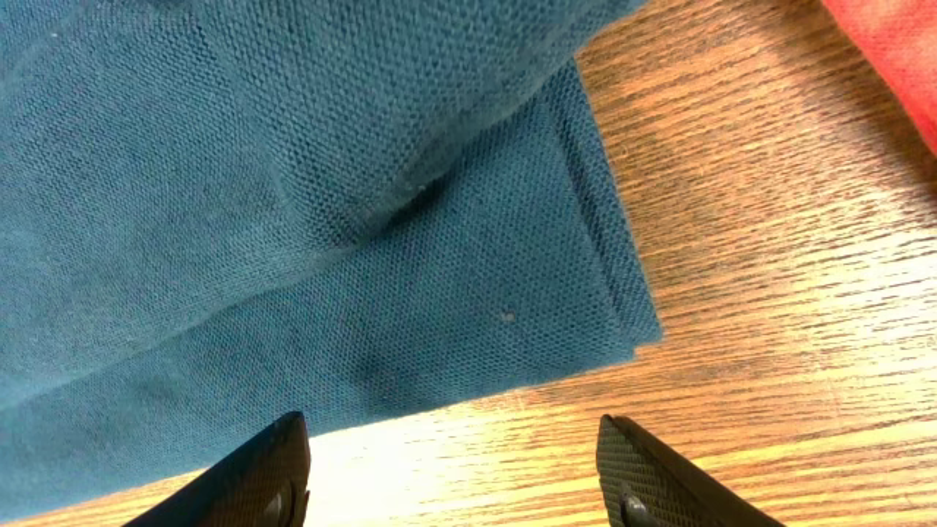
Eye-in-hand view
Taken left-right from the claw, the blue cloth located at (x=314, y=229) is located 2.4 cm left.
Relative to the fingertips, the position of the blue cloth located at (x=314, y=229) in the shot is higher.
